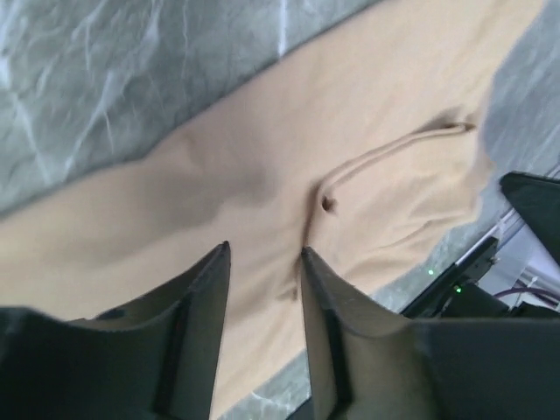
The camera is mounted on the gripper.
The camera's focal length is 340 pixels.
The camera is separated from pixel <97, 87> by 123 mm.
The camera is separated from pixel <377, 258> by 287 mm.
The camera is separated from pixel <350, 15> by 173 mm.
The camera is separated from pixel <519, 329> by 33 mm.
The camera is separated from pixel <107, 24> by 116 mm.
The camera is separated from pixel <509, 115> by 331 mm.
